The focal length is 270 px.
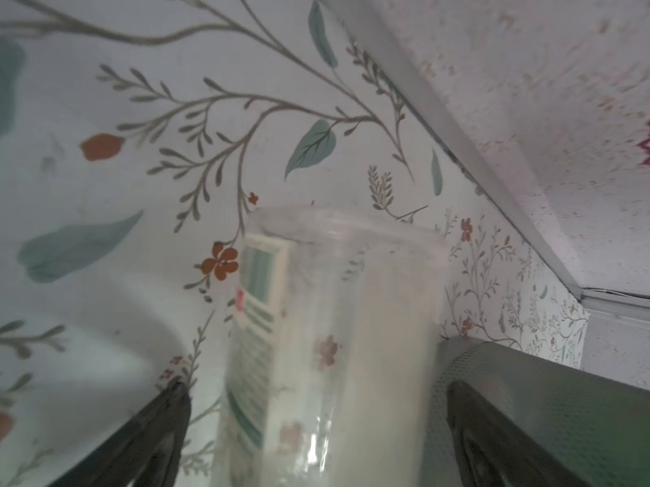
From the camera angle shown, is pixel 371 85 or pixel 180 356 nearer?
pixel 180 356

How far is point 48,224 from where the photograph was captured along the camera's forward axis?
7.7 cm

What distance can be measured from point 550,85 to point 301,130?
0.180 metres

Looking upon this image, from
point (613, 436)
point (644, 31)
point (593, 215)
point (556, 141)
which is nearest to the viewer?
point (613, 436)

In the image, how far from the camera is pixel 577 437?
123 mm

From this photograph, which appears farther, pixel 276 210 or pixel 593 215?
pixel 593 215

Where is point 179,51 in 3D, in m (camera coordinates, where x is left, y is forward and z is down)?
(0.049, 0.092, -0.061)

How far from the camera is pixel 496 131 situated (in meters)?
0.229

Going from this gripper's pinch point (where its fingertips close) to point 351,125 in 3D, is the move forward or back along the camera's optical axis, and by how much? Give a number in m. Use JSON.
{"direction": "forward", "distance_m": 0.044}

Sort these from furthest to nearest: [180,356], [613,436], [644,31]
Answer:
[644,31] > [613,436] > [180,356]

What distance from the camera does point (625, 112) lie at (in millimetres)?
185

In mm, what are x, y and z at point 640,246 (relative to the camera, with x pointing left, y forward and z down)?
(-386, 339, 3)

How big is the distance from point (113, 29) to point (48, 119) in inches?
1.27

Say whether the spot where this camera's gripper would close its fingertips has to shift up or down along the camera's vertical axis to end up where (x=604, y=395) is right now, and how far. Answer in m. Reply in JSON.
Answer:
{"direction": "down", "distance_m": 0.021}

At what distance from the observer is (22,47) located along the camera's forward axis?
0.071 metres

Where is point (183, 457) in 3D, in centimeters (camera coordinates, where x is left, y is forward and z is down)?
(5.4, 10.3, 7.6)

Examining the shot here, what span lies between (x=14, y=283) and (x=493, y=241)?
0.292 m

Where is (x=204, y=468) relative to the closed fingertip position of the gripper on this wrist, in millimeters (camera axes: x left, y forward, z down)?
(46, 14, 34)

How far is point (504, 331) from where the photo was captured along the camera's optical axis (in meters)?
0.274

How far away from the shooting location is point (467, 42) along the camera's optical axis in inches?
6.78

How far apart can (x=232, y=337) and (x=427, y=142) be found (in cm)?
15.6

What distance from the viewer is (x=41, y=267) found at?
0.251ft

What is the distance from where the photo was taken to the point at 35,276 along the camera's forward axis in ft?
0.249

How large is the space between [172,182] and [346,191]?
0.078 m

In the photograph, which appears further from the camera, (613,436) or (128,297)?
(613,436)

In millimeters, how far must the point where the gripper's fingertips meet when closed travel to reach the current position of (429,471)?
96

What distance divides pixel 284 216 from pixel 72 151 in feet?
0.231
